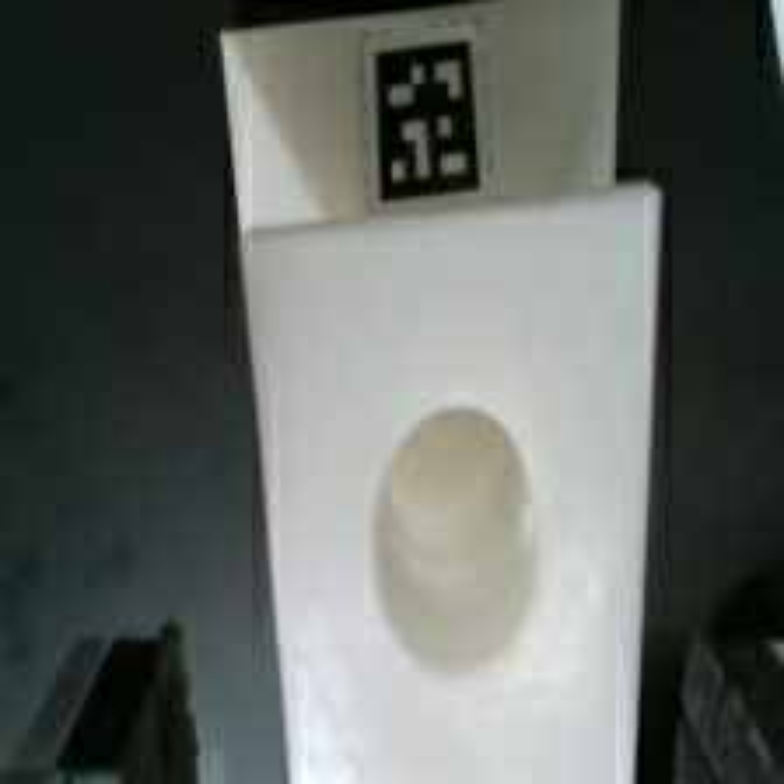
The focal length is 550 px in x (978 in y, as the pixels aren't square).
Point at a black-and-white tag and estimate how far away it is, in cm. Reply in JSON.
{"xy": [428, 117], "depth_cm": 12.6}
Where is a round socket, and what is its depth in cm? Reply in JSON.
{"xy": [456, 526], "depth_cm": 10.5}
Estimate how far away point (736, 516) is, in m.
0.15
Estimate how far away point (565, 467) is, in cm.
8.2
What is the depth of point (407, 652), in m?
0.09
